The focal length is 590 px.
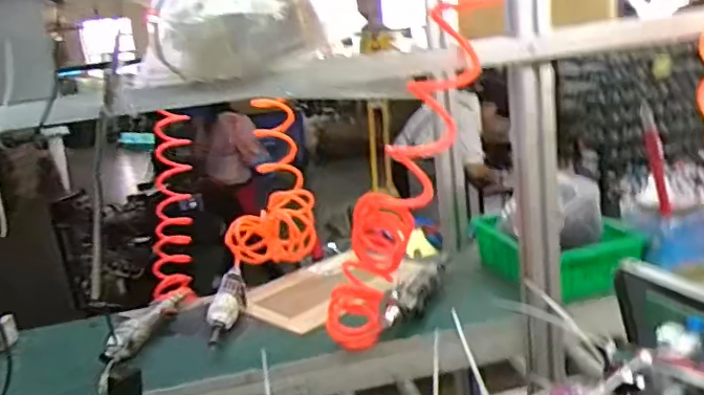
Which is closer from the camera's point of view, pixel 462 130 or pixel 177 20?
pixel 177 20

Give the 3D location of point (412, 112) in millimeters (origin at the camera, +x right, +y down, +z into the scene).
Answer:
(122, -172, 1197)

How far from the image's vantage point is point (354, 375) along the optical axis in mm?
802

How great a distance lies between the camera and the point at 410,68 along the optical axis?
0.989 metres

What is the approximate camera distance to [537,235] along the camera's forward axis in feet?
2.504

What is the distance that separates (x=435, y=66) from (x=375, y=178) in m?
0.244

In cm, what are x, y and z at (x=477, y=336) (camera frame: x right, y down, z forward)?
(17.2, 19.1, 81.0)

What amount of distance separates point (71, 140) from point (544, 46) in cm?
78.6

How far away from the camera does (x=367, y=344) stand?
0.839 m

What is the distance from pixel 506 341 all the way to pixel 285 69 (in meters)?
0.472

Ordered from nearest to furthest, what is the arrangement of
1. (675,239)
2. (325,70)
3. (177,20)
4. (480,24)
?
(177,20) → (325,70) → (675,239) → (480,24)

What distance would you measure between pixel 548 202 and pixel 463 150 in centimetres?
33.9

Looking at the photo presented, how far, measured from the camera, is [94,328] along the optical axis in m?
0.935

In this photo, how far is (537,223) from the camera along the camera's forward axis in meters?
0.761

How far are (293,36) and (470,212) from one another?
633 mm

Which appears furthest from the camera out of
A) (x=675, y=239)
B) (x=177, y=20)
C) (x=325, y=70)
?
(x=675, y=239)

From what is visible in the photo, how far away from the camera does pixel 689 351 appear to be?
474mm

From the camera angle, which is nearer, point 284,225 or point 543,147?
point 543,147

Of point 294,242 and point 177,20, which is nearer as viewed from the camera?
point 177,20

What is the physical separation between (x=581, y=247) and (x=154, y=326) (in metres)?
0.652

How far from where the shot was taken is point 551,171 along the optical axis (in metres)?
0.746

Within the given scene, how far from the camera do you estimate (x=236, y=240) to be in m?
1.099

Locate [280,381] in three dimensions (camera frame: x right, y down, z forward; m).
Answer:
(-0.093, 0.240, 0.768)
